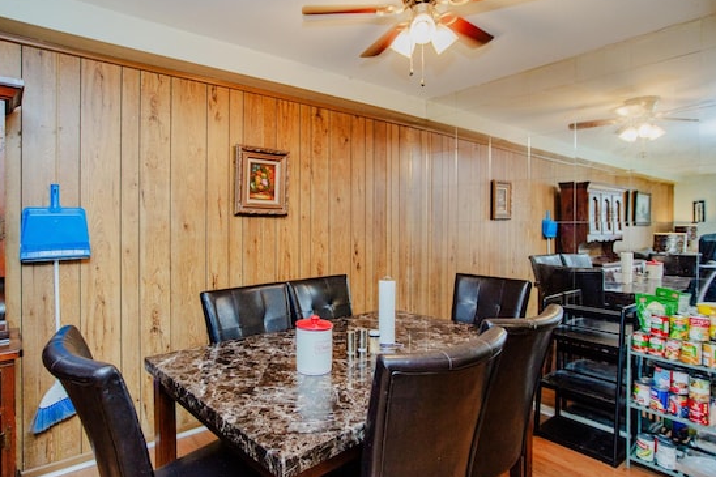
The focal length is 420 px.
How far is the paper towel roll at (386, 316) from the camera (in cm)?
181.6
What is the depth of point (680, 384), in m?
2.100
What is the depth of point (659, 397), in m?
2.154
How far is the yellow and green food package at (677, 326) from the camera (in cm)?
211.7
